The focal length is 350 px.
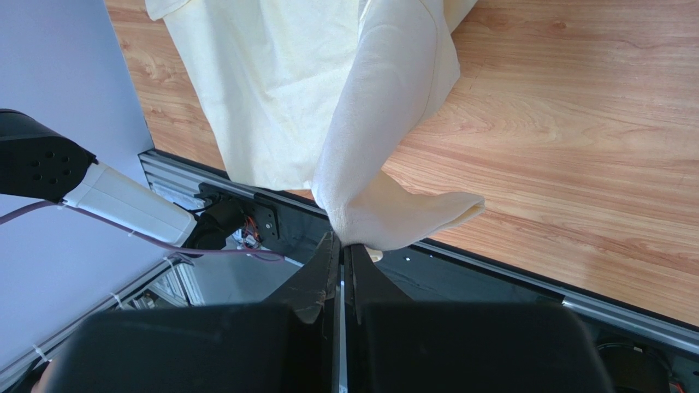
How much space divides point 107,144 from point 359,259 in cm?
81.9

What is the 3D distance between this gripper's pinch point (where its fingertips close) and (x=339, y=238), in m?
0.020

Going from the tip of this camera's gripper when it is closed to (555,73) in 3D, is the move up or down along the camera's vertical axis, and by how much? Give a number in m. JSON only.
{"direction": "up", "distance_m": 0.124}

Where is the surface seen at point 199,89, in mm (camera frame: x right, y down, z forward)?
(-224, -162, 539)

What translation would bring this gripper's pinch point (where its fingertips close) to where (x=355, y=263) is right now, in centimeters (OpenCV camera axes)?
(0.4, 0.3, -4.6)

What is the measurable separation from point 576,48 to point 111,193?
0.502 m

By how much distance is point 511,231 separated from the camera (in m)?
0.400

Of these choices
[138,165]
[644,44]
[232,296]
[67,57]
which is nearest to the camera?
[644,44]

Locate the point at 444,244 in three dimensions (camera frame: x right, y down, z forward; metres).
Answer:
(0.131, 0.064, 0.464)

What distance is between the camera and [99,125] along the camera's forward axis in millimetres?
714

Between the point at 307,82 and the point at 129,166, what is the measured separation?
56.2cm

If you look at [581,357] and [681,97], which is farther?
[681,97]

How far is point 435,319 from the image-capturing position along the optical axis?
3.3 cm

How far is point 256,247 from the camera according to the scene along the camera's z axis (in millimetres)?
701

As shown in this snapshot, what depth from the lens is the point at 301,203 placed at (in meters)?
0.579

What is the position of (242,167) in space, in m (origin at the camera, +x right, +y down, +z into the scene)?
(-0.169, -0.046, 0.579)

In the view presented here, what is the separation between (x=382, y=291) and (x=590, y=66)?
313mm

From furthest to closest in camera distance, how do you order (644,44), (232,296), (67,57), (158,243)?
1. (232,296)
2. (67,57)
3. (158,243)
4. (644,44)

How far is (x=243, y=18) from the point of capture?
45.5cm

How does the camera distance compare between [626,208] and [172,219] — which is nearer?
[626,208]

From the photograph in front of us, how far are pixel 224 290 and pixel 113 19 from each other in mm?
628

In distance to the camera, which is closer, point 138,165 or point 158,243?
point 158,243

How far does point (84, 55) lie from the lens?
0.659 meters

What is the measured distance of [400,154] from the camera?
430mm

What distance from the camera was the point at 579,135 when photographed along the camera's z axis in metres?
0.318

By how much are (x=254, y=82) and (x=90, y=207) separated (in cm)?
25.9

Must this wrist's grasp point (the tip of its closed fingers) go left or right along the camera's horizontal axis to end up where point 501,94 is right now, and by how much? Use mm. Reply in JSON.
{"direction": "right", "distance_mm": 151}
